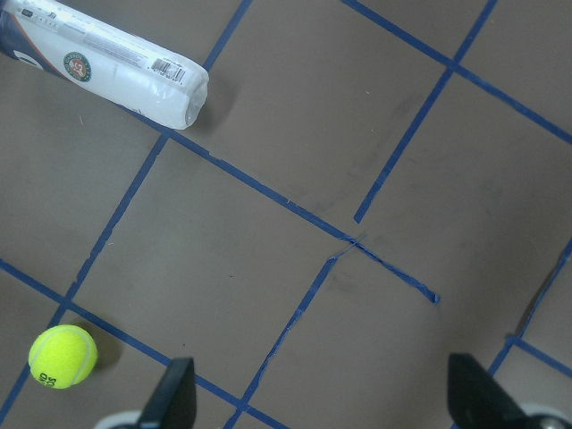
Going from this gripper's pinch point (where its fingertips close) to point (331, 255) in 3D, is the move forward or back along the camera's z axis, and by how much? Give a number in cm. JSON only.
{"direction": "forward", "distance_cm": 33.4}

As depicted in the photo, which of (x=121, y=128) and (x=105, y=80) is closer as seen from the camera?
(x=105, y=80)

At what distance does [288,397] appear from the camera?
1.654 ft

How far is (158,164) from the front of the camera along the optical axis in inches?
19.24

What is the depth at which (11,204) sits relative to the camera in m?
0.49

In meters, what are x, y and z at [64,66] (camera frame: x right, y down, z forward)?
(-0.226, -0.152, 0.419)

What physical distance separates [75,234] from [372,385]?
1.312 ft

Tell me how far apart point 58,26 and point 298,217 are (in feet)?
1.04

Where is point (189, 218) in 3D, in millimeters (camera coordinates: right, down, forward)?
(-116, 3, 492)

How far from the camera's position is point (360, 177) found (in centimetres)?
49.0

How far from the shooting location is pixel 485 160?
489 mm

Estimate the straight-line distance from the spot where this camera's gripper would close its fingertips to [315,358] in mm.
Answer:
361

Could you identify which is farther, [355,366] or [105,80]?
[355,366]

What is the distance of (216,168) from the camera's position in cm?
48.9

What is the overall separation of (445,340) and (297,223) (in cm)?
22.9

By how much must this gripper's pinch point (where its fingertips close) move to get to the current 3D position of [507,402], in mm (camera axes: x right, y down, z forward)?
(47, -7, -49)

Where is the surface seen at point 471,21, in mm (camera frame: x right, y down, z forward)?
(214, -227, 480)

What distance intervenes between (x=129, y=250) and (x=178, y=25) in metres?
0.27

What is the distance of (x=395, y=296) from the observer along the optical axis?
1.633ft

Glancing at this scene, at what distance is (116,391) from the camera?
0.50 m

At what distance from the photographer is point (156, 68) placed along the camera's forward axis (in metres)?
0.41

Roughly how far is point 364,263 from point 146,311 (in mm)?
268

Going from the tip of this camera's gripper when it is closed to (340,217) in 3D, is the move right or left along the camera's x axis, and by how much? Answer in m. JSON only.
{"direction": "right", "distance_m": 0.050}

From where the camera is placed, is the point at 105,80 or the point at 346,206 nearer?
the point at 105,80

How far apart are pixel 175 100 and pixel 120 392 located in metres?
0.35
